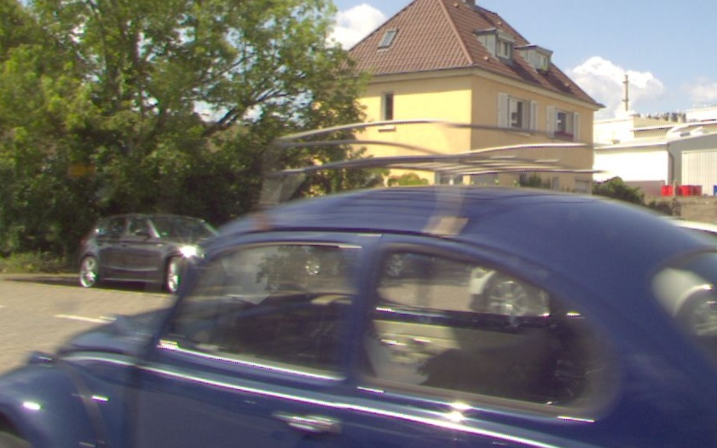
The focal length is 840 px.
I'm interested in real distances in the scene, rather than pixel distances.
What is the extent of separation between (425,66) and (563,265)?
30.1 metres

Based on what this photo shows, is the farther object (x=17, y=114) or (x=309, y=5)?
(x=309, y=5)

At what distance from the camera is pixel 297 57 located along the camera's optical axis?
2081 cm

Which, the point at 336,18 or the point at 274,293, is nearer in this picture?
the point at 274,293

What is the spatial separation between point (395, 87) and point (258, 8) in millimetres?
15607

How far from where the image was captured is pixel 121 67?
21.6m

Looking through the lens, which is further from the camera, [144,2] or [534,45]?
[534,45]

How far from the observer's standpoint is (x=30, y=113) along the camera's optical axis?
1617cm

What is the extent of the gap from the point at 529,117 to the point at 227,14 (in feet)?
55.0

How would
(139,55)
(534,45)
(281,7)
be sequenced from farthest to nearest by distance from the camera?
(534,45), (139,55), (281,7)

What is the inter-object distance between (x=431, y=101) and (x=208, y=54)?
623 inches

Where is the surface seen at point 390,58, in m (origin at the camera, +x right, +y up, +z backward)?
(1.32, 6.32, -33.19)

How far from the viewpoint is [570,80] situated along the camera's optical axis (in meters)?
38.9

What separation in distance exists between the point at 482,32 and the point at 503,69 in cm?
191

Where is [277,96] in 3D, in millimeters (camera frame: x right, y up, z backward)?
(-1960, 3101, -21441)

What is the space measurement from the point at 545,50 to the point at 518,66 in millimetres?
2593

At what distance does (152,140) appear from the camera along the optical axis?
20.7 m

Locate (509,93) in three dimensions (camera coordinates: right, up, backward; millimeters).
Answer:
(5969, 4931, -32314)

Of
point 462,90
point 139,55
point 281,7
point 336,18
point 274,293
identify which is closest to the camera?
point 274,293

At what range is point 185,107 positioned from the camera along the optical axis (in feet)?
58.2

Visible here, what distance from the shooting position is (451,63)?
30879 mm

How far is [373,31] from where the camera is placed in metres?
34.7

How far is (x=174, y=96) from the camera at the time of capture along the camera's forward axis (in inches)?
689
